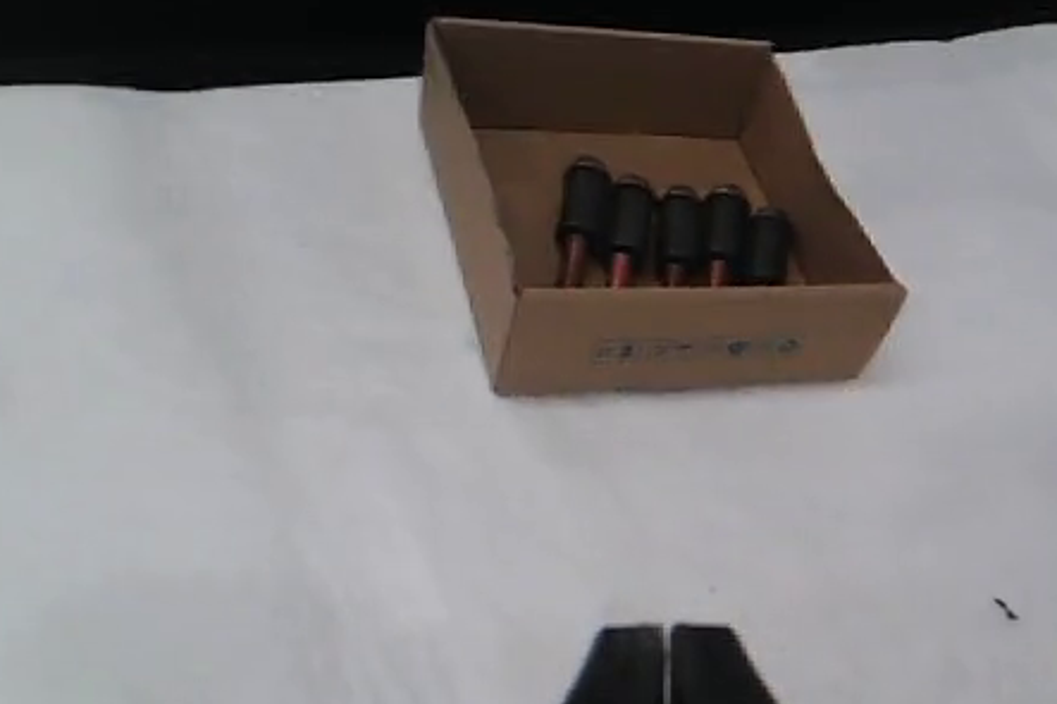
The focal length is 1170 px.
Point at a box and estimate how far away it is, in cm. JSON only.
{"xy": [700, 342], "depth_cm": 41.8}
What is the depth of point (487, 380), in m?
0.420
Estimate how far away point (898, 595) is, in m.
0.409
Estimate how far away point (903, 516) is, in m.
0.432
